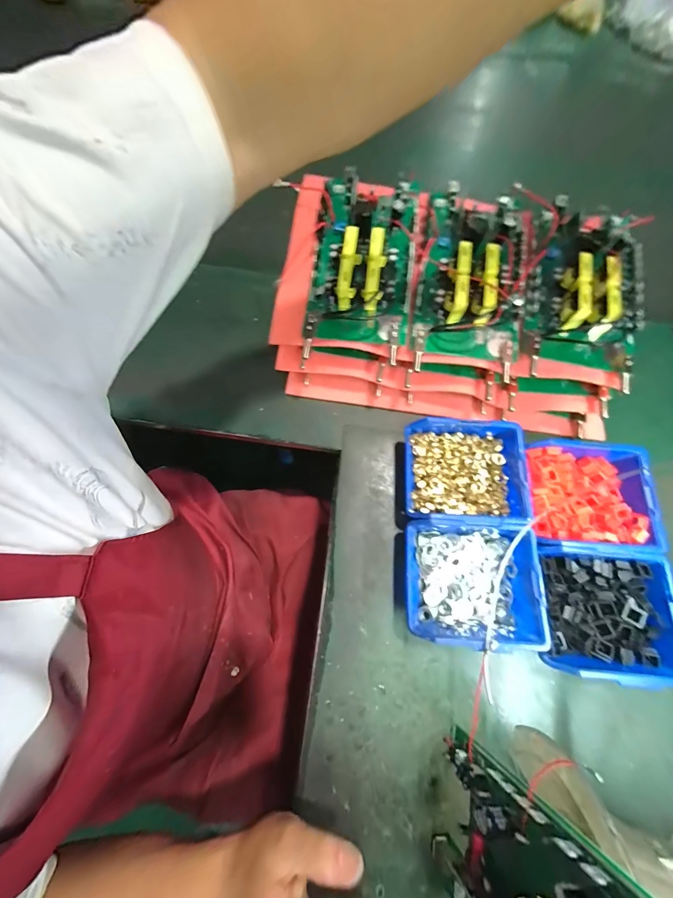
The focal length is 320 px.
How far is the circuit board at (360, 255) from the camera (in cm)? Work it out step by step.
Edge pixels: (408, 182), (390, 364)
Physical size ~ 23.6 cm
Size in the image = sqrt((408 - 390)**2 + (364 - 182)**2) = 183 px
Depth = focal length * physical size / size in the image = 320 * 23.6 / 183 = 41.3 cm
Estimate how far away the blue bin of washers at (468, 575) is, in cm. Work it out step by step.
Edge pixels: (405, 587), (543, 587)
Physical size ~ 15.4 cm
Size in the image = 543 - 405 = 138 px
Depth = focal length * physical size / size in the image = 320 * 15.4 / 138 = 35.7 cm
